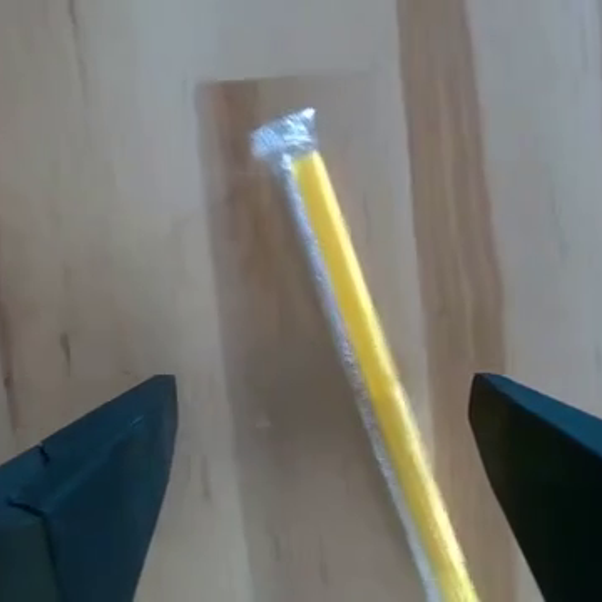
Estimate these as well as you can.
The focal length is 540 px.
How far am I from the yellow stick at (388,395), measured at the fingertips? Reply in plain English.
Looks like 1.1 centimeters.
